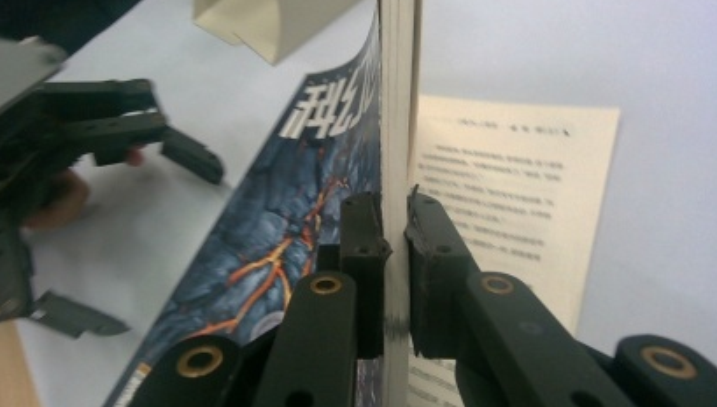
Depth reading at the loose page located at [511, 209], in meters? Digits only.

0.189

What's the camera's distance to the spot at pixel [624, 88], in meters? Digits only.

0.195

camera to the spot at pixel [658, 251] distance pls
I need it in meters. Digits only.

0.162

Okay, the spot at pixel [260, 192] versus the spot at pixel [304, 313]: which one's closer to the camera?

spot at pixel [304, 313]

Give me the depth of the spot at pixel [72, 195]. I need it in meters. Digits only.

0.228

